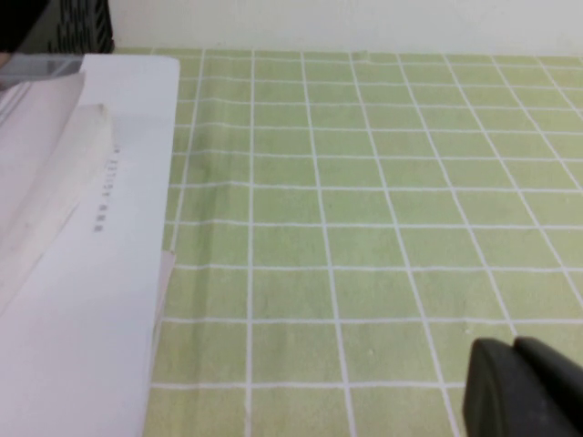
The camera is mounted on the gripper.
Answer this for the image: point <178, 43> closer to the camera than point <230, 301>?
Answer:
Nope
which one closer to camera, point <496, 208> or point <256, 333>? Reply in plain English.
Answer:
Looks like point <256, 333>.
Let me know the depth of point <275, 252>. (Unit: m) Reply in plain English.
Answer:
The depth is 0.343 m.
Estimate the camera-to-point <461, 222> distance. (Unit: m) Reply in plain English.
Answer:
Estimated at 0.376 m.
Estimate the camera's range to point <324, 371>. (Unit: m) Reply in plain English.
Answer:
Point <324, 371> sits about 0.282 m away.
